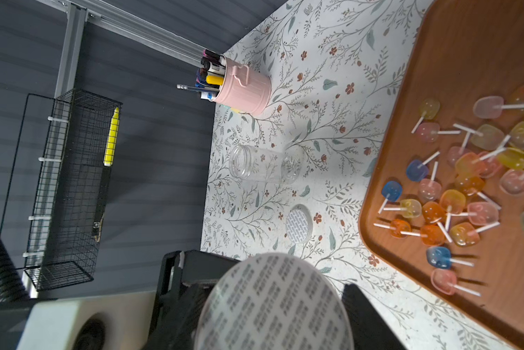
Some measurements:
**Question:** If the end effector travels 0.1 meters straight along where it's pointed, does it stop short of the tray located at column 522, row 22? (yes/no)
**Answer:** Yes.

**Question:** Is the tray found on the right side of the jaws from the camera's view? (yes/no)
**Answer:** Yes.

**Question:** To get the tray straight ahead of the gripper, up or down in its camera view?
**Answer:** Up.

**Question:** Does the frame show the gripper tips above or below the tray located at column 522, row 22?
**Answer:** Below.

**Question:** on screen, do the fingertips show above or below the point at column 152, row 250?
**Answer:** Below.

